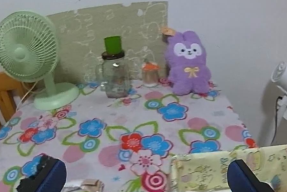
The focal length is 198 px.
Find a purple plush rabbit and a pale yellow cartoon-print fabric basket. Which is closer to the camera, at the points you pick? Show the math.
Purple plush rabbit: at (189, 63), depth ≈ 58.6 cm
Pale yellow cartoon-print fabric basket: at (215, 167), depth ≈ 26.2 cm
Comparison: 26.2 < 58.6
Closer: pale yellow cartoon-print fabric basket
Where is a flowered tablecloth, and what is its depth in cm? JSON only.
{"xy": [116, 122], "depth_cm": 50.3}
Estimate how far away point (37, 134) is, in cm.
47.1
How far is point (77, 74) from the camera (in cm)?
72.1
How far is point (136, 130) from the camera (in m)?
0.47
